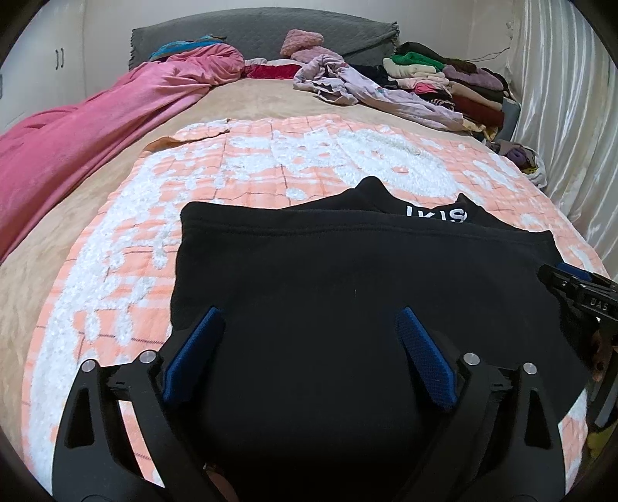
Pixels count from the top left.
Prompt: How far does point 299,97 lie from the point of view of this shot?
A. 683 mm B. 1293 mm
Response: A

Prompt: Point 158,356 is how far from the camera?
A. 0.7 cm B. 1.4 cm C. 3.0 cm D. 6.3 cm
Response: D

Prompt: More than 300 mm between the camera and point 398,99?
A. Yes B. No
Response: A

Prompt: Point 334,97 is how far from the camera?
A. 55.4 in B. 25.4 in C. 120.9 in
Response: B

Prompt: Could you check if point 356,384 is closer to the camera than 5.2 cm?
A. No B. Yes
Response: A

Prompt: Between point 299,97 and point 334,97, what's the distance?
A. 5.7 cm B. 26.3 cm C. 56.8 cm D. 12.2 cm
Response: D

